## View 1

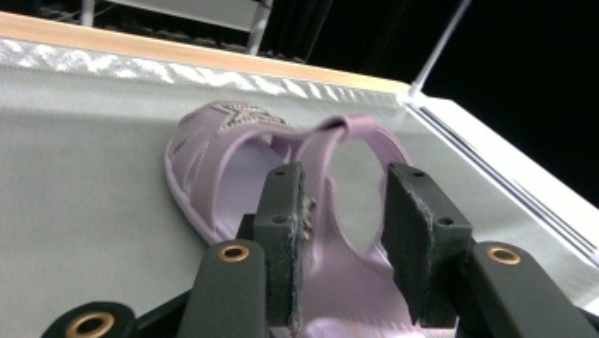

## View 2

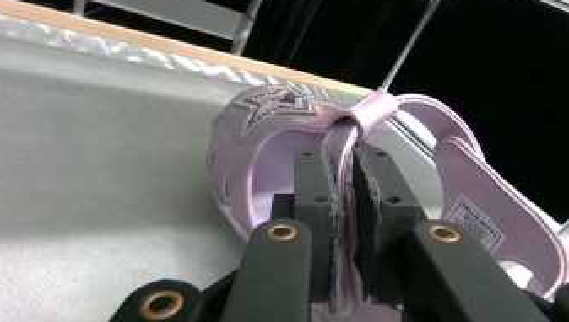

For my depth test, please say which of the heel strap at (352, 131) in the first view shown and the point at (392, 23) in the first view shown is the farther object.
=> For the heel strap at (352, 131) in the first view shown versus the point at (392, 23) in the first view shown, the deeper object is the point at (392, 23) in the first view shown.
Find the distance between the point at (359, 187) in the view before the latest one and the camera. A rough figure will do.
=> Seen from the camera, the point at (359, 187) in the view before the latest one lies at a depth of 25 cm.
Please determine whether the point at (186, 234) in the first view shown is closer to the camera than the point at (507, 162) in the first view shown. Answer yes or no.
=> Yes
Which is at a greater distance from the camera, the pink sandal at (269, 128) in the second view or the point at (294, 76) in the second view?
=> Of the pink sandal at (269, 128) in the second view and the point at (294, 76) in the second view, the more remote from the camera is the point at (294, 76) in the second view.
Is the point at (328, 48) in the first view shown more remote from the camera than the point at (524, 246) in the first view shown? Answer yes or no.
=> Yes
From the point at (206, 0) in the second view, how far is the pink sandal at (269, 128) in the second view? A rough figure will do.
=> The actual distance between the point at (206, 0) in the second view and the pink sandal at (269, 128) in the second view is close to 195 cm.
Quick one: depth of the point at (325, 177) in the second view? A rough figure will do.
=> The point at (325, 177) in the second view has a depth from the camera of 9 cm.
